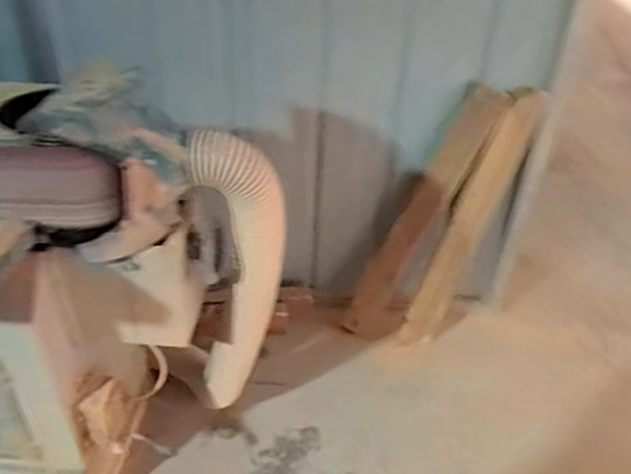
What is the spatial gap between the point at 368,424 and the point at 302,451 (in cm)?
21.1

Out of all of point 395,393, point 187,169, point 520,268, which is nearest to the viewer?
point 187,169

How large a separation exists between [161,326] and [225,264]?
0.21 meters

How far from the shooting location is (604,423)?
1.73 metres

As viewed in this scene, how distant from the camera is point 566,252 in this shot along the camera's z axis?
2310 millimetres

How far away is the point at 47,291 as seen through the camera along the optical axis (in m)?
1.16

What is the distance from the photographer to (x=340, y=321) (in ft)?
6.74

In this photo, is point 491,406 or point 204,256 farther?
point 491,406

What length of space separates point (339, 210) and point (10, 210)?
1178mm

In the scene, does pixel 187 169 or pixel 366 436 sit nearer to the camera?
pixel 187 169

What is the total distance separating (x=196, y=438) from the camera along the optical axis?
1693mm

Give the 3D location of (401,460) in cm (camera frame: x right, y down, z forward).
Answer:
(23.5, 61.0, 160.0)

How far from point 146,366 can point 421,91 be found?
3.889ft

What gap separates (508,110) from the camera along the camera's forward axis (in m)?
1.67

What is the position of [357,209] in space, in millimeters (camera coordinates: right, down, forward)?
(149, -97, 2087)

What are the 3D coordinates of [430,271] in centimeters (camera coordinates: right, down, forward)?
(37.5, 11.2, 192.0)

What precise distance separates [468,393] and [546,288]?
0.61 metres

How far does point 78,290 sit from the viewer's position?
1208 mm

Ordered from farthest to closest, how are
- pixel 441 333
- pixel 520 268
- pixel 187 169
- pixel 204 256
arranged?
pixel 520 268, pixel 441 333, pixel 204 256, pixel 187 169

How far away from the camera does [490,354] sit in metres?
1.94

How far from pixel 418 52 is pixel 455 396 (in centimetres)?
105.4

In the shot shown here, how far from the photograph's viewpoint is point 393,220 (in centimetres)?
199.3

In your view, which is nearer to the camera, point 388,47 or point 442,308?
point 388,47
